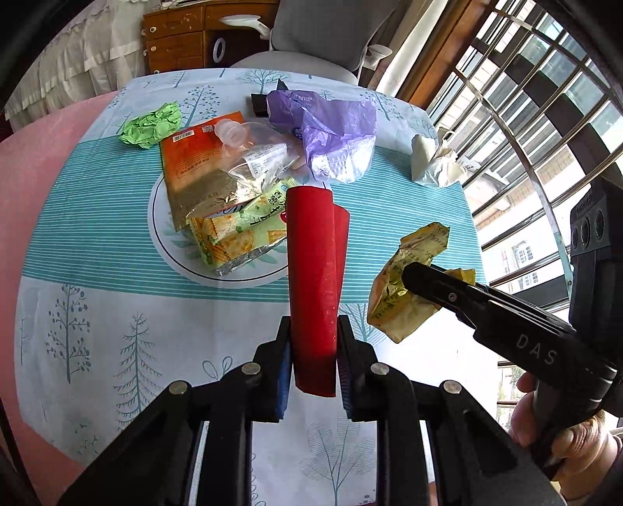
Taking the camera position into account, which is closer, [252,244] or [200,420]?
[200,420]

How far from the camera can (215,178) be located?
21.4 cm

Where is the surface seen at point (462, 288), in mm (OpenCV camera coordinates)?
(79, 13, 107)

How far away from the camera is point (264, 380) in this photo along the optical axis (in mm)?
74

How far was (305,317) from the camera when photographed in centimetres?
9.3

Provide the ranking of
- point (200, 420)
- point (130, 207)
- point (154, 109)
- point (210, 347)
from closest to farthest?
point (200, 420) < point (210, 347) < point (130, 207) < point (154, 109)

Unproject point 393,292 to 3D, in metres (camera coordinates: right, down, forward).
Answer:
(0.049, 0.018, 0.137)

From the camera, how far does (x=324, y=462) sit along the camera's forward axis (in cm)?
15.6

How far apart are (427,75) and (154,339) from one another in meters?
1.149

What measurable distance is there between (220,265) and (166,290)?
0.187ft

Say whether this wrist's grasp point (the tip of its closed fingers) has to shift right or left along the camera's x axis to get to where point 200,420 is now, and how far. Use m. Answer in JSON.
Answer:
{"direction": "left", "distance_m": 0.037}

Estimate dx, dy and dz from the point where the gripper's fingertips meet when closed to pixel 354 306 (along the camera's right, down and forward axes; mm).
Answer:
(40, 4, 83)

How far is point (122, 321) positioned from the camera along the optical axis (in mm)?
161

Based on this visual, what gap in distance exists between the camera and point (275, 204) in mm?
217

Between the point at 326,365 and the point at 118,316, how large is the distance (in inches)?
7.54

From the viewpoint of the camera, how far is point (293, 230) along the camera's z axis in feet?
0.308

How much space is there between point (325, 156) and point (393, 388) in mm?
214

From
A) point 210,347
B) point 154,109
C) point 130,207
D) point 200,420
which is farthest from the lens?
point 154,109

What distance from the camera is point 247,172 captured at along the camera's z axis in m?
0.208

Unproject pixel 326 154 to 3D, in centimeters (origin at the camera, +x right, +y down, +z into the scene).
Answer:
(1.6, -10.8, 22.1)

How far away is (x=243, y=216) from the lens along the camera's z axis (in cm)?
20.2

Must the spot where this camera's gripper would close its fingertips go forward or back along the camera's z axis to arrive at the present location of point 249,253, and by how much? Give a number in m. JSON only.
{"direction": "forward", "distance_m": 0.066}

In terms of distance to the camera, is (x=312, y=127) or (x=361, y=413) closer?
(x=361, y=413)

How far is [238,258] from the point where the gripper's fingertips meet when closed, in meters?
0.093

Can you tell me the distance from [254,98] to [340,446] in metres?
0.434

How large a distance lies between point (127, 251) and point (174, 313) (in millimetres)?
82
